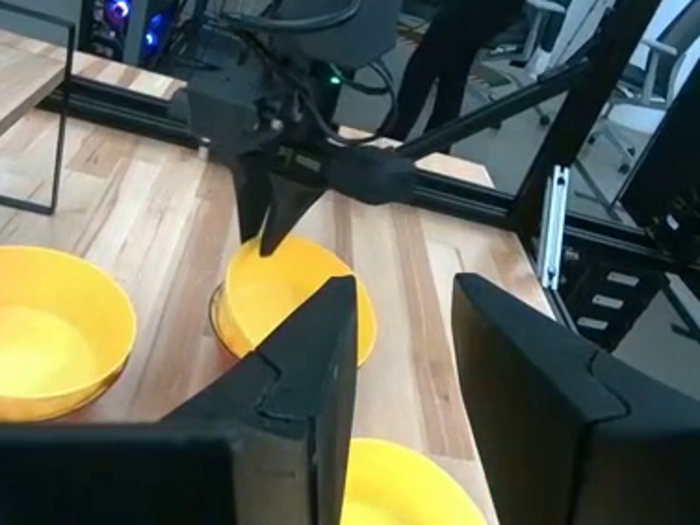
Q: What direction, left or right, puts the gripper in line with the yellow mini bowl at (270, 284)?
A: left
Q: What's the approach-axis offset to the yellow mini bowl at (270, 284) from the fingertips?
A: 0.308 m
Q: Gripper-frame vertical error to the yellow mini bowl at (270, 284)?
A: down: 0.159 m
